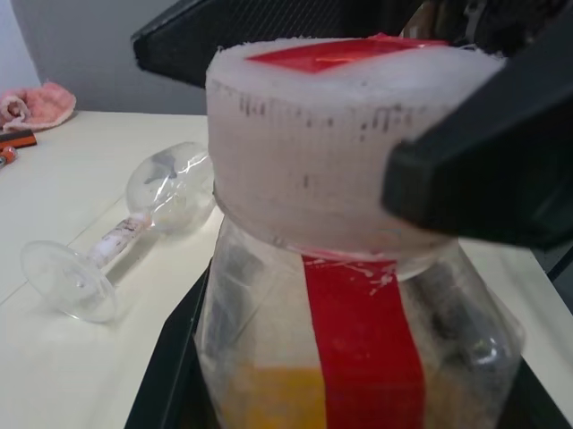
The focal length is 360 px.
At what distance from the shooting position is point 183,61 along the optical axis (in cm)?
7.5

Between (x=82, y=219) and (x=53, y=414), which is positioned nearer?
(x=53, y=414)

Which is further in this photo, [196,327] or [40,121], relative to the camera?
[40,121]

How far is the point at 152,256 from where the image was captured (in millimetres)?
310

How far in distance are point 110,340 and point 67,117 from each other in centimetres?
61.8

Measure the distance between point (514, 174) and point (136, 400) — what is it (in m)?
0.06

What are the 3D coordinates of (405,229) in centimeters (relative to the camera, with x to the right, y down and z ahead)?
(2.1, 0.3, 6.5)

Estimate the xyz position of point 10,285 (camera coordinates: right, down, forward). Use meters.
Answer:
(-0.226, 0.057, 0.284)

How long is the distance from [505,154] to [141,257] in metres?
0.32

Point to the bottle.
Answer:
(357, 358)

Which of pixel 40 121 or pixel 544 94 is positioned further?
pixel 40 121

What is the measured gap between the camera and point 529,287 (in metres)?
0.28

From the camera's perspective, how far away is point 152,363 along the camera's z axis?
6.1cm

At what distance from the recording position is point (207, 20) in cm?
7.3

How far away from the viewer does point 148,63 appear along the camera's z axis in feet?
0.23

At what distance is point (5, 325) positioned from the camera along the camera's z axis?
0.815 ft

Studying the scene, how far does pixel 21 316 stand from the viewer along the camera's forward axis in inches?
10.04

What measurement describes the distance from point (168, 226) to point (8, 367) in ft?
0.51
